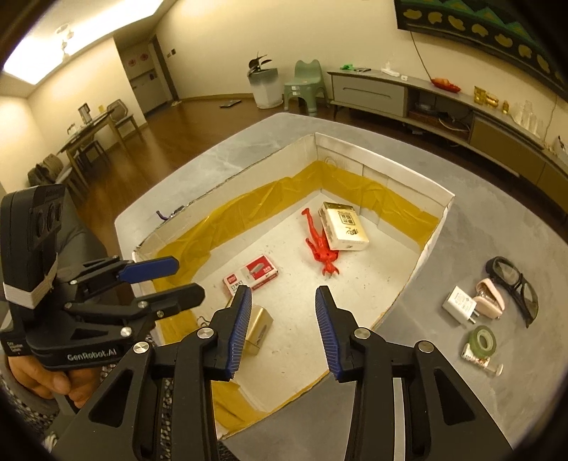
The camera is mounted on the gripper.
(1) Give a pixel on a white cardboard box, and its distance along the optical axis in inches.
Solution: <391, 170>, 9.3 inches
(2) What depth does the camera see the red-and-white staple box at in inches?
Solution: About 11.6 inches.
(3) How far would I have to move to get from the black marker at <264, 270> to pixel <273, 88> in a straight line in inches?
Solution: Not in frame.
